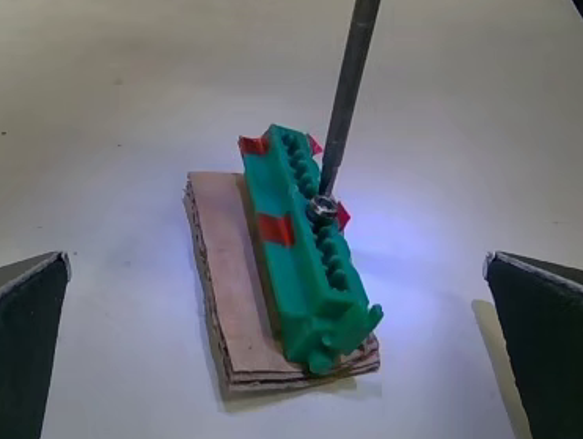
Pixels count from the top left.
Estimate how far from the lens the green block near (304, 246) is. I need it in m.
Answer: Depth: 0.102 m.
Estimate how far from the lens pixel (377, 261) is. I need it in m.
Answer: Depth: 0.120 m.
Estimate how far from the lens pixel (574, 334) is. I need it in m.
Answer: Depth: 0.080 m.
Estimate how far from the lens pixel (88, 307) is. I need it in m.
Answer: Depth: 0.107 m.
Estimate how far from the lens pixel (401, 420) is. I need it in m.
Answer: Depth: 0.097 m.
